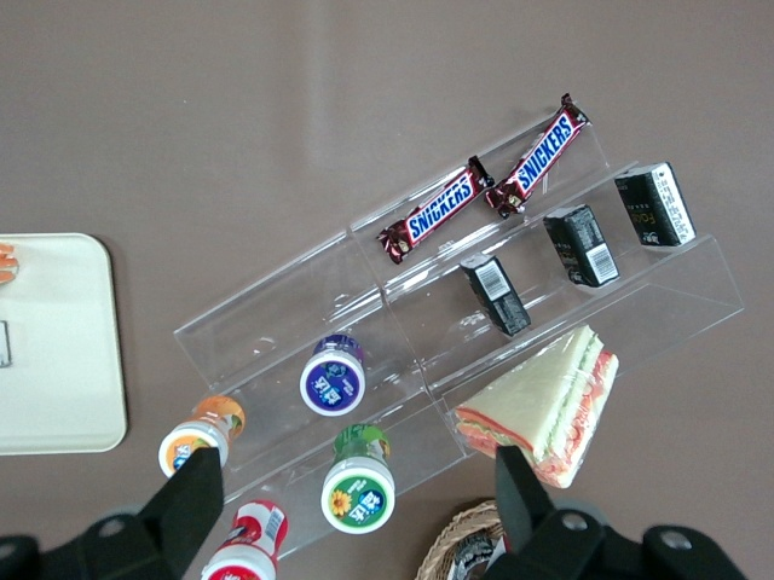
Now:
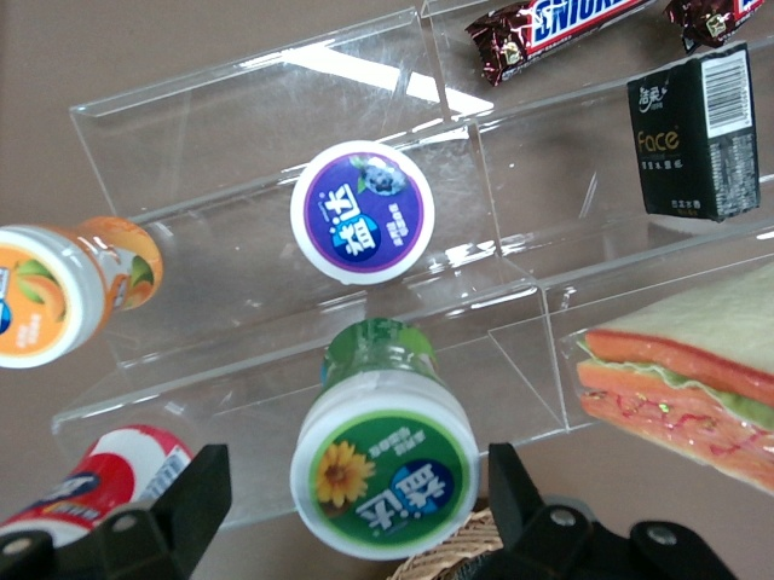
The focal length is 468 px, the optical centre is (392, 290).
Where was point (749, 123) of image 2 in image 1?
[508, 289]
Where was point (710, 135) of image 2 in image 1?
[491, 299]
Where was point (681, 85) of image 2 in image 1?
[472, 277]
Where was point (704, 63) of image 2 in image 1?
[476, 270]
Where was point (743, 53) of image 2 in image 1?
[493, 261]
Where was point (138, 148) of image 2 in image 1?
[210, 339]
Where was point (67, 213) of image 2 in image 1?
[178, 385]
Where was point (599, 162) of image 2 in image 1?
hidden
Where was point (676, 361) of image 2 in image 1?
[481, 422]
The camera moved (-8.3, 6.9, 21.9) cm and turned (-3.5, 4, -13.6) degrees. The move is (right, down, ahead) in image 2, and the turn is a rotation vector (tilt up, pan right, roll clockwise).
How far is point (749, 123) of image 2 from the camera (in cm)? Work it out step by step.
Match in image 1: (508, 289)
Lens distortion: small
Corrected for the turn = (508, 289) rotated by (3.5, -4, 13.6) degrees = (475, 284)
Disparity in x = 475 - 749 = -274 px
Pixels from centre = 475 - 392 = 83 px
Depth = (focal length · move right - pixels from centre · move ahead) / disparity = (468 · (-8.3) - 83 · 21.9) / (-274) = (-3884.4 - 1817.7) / (-274) = -5702.1 / (-274) = 20.8 cm
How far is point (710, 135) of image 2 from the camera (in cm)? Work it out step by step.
Match in image 1: (491, 299)
Lens distortion: small
Corrected for the turn = (491, 299) rotated by (3.5, -4, 13.6) degrees = (456, 290)
Disparity in x = 456 - 710 = -254 px
Pixels from centre = 456 - 392 = 64 px
Depth = (focal length · move right - pixels from centre · move ahead) / disparity = (468 · (-8.3) - 64 · 21.9) / (-254) = (-3884.4 - 1401.6) / (-254) = -5286 / (-254) = 20.8 cm
